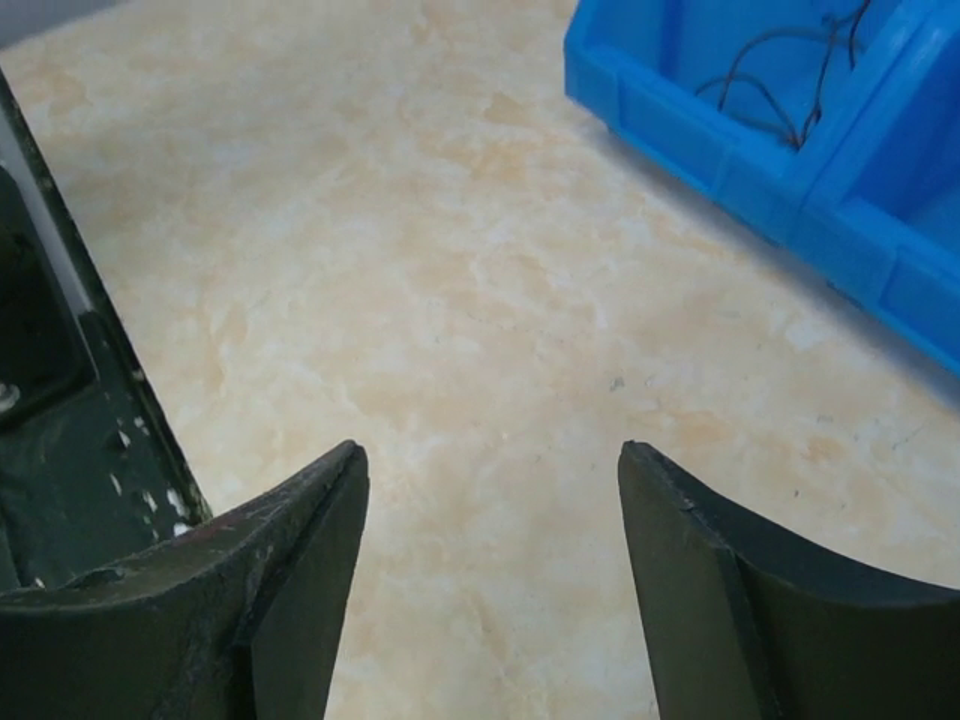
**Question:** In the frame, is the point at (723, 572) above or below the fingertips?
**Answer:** below

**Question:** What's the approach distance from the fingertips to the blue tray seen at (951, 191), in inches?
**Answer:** 7.4 in

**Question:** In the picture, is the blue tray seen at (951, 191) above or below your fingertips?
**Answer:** above

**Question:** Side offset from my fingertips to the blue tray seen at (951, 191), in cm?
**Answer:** right 22.1 cm

